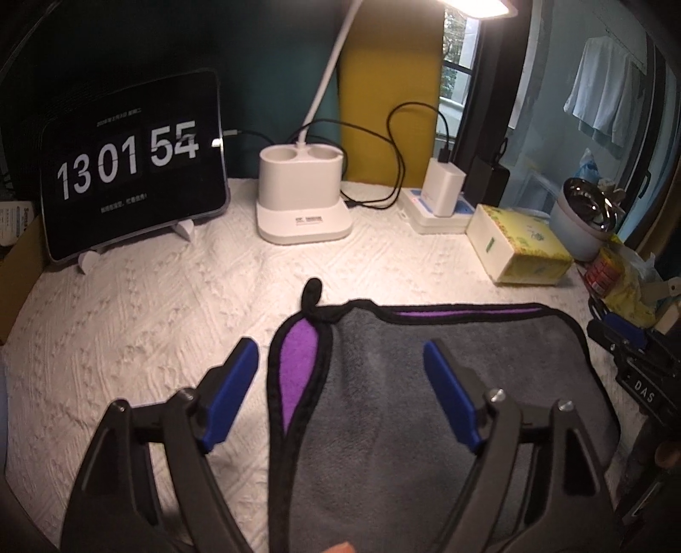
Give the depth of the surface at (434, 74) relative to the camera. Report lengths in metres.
The surface at (434, 74) sits about 0.205 meters away.

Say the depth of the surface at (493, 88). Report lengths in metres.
Close to 0.308 meters.

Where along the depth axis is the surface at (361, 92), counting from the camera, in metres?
0.241 meters or so.

